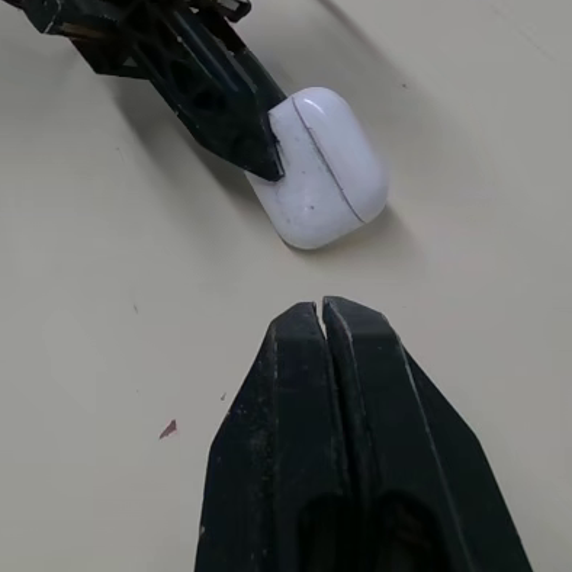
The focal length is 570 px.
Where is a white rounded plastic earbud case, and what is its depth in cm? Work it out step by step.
Pixel: (333, 190)
Edges: (278, 106), (349, 232)
Size in pixels = √((349 − 278)² + (232 − 106)²) = 145 px
Real size ≈ 5.1 cm
Depth = focal length × real size / size in pixels = 570 × 5.1 / 145 = 20.0 cm
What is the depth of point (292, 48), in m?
0.281
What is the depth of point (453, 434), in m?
0.067
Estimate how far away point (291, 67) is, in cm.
27.2
